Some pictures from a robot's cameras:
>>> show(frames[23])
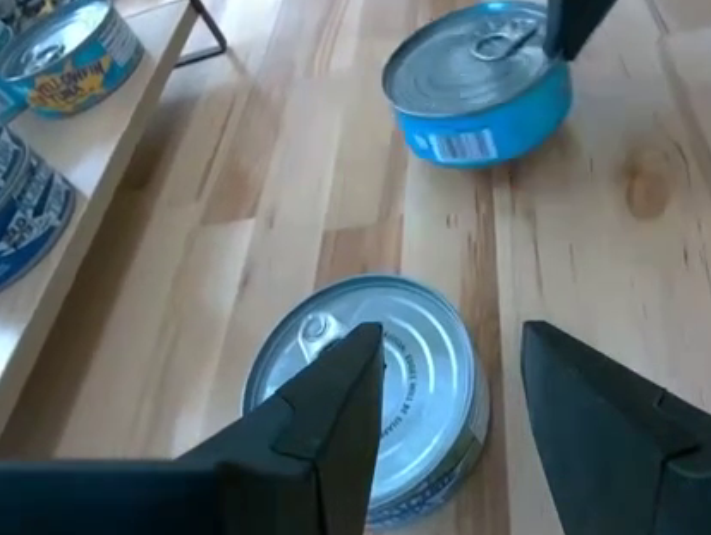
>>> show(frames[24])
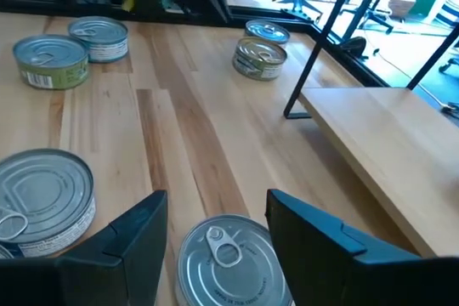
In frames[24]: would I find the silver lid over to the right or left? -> left
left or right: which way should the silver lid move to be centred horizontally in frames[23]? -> left
